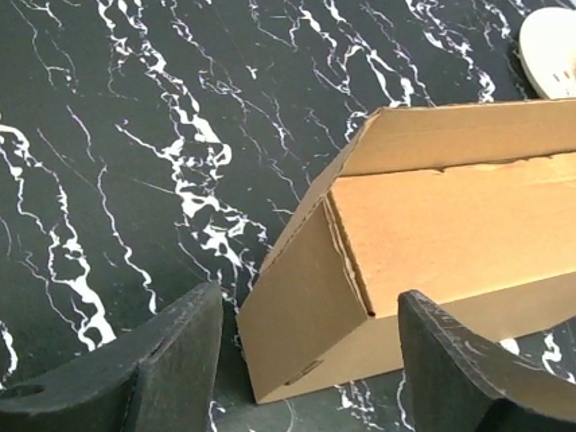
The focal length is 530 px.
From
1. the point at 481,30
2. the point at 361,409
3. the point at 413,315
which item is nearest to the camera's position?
the point at 413,315

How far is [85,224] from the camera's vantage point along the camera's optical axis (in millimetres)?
373

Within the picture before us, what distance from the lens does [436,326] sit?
109 millimetres

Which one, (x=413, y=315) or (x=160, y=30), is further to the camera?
(x=160, y=30)

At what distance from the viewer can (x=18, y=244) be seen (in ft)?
1.162

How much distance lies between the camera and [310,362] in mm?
253

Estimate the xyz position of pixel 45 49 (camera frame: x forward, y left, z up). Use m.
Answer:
(0.434, 0.194, 0.133)

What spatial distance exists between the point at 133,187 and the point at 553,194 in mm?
285

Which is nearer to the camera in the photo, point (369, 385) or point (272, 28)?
point (369, 385)

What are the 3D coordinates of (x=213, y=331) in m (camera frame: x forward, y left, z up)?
(0.134, 0.019, -0.029)

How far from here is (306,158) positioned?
0.452 meters

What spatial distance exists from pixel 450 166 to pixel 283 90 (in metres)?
0.275

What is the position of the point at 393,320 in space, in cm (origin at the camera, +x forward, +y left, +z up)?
(20.6, -4.2, -4.2)

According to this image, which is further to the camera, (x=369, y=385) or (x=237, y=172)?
(x=237, y=172)

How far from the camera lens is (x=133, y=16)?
0.475 metres

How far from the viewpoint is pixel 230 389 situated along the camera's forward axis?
1.128 ft

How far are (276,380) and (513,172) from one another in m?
0.171

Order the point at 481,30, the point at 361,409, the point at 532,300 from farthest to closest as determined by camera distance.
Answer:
the point at 481,30 → the point at 361,409 → the point at 532,300

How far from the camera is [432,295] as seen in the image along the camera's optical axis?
8.07 inches

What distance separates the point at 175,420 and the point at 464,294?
0.144 m

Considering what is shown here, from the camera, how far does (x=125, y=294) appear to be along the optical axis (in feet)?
1.170

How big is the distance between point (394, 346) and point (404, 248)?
0.084m

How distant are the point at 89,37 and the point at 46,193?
15.3 cm
